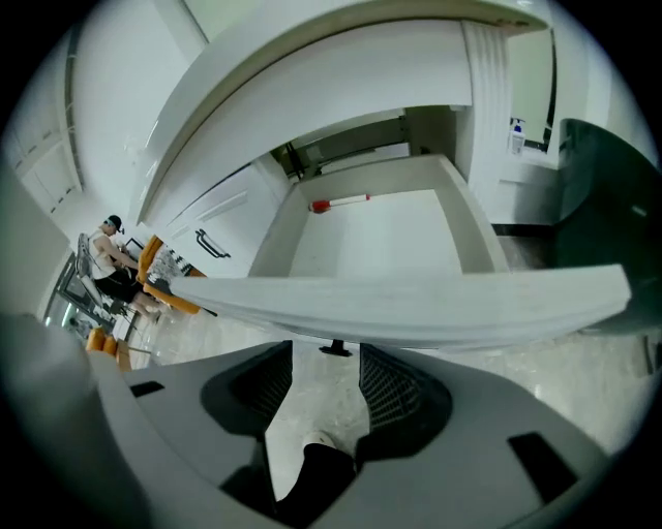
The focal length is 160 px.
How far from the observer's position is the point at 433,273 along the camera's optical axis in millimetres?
161

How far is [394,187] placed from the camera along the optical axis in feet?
0.738

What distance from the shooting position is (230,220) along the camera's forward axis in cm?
30.8

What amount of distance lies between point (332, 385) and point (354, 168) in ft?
2.302

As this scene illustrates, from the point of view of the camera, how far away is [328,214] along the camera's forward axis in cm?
26.9

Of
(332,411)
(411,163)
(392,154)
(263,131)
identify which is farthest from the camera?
(392,154)

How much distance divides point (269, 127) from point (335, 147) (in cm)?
59.2

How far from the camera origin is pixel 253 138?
161 mm

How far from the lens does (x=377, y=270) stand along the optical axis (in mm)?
190

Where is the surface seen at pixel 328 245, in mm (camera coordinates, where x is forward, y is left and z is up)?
(237, 2, 33)

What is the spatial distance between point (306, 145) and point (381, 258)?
69.6 cm

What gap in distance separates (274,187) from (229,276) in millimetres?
519

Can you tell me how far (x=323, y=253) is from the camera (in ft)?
0.765

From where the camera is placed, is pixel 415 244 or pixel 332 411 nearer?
pixel 415 244

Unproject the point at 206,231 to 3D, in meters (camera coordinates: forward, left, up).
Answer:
(0.362, 0.341, 0.097)

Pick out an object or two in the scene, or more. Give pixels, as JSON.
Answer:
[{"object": "panel", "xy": [434, 301]}]

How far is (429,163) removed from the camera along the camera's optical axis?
6.98 inches

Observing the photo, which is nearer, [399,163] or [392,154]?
[399,163]
